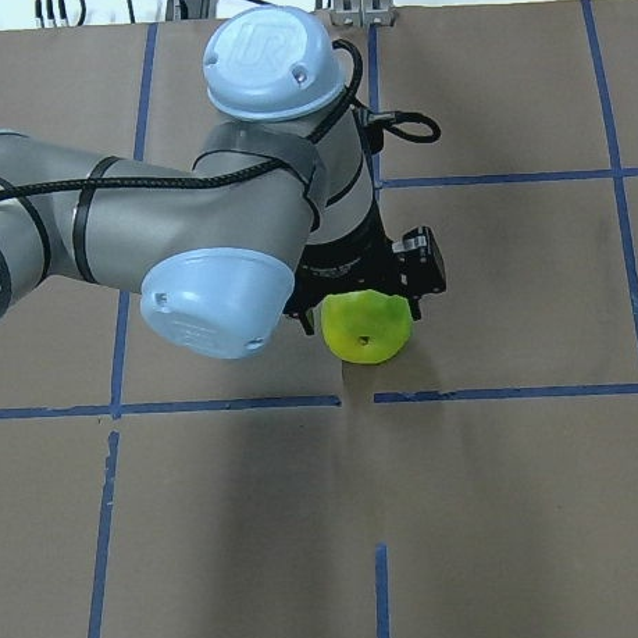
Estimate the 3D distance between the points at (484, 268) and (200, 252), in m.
0.473
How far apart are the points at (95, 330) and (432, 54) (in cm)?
46.6
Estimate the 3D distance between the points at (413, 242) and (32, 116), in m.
0.537
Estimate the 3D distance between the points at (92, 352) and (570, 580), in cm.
48.5
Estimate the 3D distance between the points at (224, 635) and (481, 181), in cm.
51.1
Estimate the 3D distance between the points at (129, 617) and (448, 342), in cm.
37.3
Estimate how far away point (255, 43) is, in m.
0.539
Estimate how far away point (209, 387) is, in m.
0.900
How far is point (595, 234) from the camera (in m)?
0.943
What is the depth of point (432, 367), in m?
0.893
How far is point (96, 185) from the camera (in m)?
0.549
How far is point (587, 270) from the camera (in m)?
0.930
